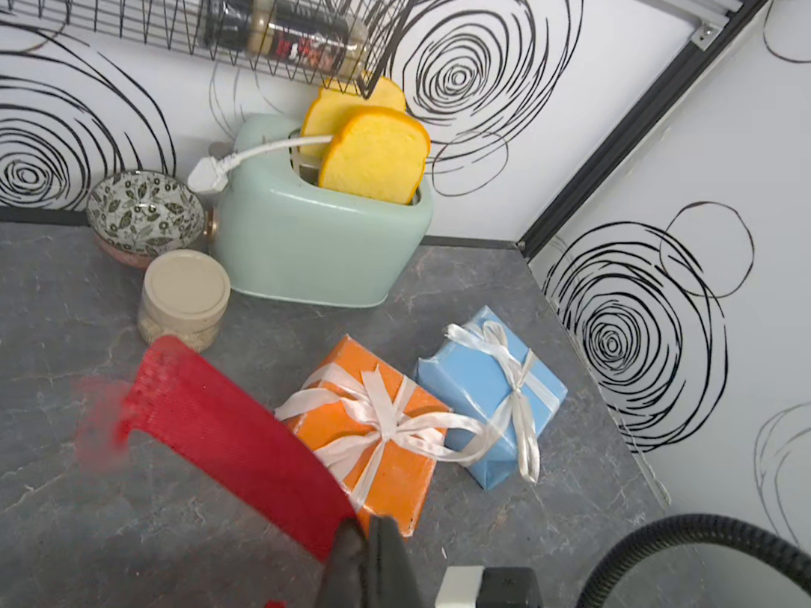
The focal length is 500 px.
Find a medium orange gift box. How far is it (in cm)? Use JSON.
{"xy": [371, 423], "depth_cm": 45.4}
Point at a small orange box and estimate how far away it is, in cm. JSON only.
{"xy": [405, 470], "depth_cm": 44.3}
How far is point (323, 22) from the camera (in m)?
0.326
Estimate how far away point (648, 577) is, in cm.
56.6
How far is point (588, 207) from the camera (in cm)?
82.1
